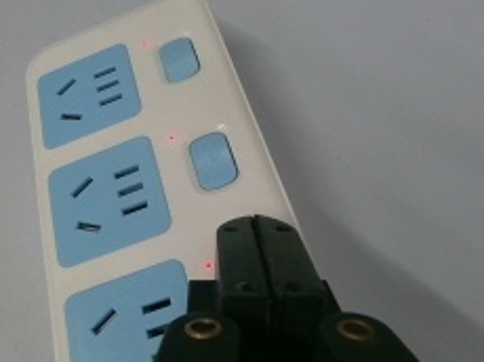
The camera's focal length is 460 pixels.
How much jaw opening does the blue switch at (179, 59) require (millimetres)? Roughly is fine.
11
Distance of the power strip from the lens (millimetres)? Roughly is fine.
132
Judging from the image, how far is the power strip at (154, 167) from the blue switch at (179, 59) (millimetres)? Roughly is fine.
40
